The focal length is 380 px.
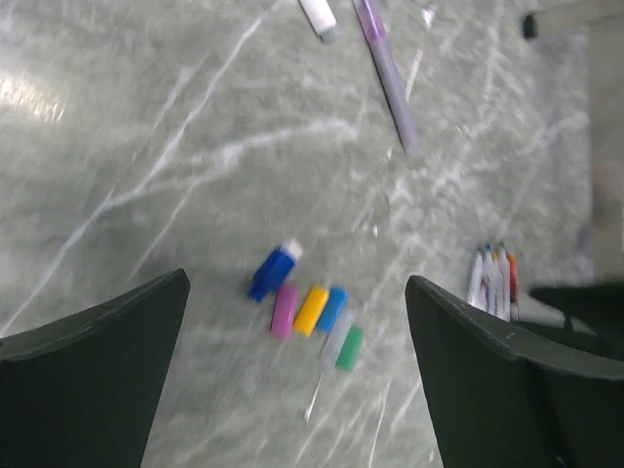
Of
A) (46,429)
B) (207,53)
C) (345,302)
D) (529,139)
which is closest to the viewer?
(46,429)

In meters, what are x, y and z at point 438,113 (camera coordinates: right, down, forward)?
(0.100, -0.096, 0.297)

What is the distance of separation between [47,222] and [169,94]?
0.08 metres

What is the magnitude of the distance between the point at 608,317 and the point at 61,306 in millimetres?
342

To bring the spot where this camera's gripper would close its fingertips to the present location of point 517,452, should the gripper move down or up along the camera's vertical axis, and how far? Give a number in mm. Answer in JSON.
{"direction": "down", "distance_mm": 24}

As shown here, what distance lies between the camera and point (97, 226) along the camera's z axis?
17.2 centimetres

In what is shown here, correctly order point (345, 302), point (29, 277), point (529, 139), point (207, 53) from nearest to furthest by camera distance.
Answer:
point (29, 277), point (207, 53), point (345, 302), point (529, 139)

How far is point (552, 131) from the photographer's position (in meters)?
0.41

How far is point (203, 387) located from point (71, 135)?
145 mm

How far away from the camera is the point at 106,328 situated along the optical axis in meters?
0.09

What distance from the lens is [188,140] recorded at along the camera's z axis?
0.19 m

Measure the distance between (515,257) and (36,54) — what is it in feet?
1.40

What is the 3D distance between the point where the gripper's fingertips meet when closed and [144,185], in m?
0.09

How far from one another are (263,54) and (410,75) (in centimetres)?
12.0

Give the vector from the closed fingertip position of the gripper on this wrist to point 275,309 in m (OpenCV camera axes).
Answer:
(-0.015, 0.027, 0.082)

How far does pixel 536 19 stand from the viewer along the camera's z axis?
0.34 meters

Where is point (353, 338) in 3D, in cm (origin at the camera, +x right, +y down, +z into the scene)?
(3.0, 7.2, 26.8)

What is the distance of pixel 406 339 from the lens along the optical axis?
1.033 feet

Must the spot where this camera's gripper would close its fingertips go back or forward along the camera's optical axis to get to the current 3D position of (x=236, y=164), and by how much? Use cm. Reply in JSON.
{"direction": "forward", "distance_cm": 5.7}

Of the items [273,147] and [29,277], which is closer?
[29,277]

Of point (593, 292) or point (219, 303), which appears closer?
point (219, 303)

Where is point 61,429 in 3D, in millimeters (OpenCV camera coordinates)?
(-49, 38, 75)

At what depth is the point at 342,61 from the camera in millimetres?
237

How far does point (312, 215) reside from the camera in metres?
0.24

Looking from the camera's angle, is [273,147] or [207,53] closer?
[207,53]

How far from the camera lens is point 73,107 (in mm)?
160

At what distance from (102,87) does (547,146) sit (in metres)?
0.43
